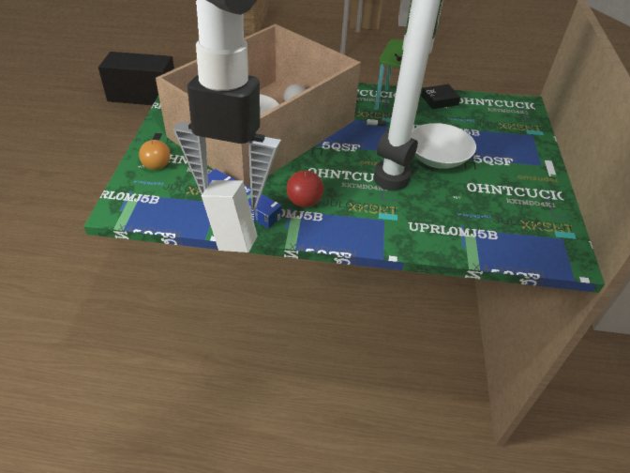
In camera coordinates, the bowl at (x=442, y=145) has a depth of one hundred thirty-eight centimetres.
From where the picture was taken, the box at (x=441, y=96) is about one hundred fifty-one centimetres away.
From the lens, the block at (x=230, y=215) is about seventy-two centimetres away.
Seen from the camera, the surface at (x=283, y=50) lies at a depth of one hundred forty-eight centimetres.
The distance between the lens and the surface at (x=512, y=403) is one hundred fifty-three centimetres.
